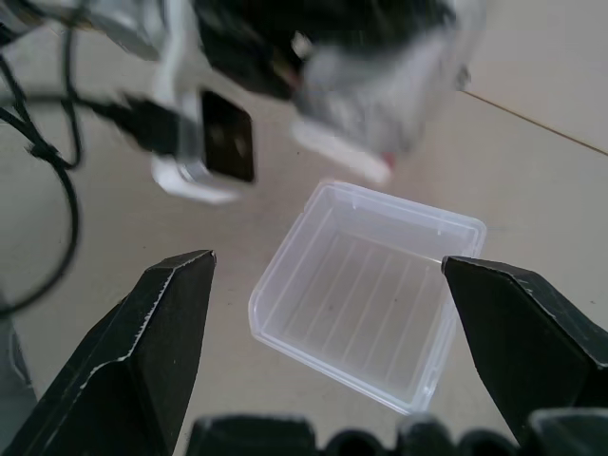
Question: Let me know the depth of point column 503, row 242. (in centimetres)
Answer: 24.5 cm.

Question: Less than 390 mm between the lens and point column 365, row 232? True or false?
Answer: True.

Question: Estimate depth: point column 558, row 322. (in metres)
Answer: 0.063 m.

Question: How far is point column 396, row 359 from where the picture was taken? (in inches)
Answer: 8.7 in.

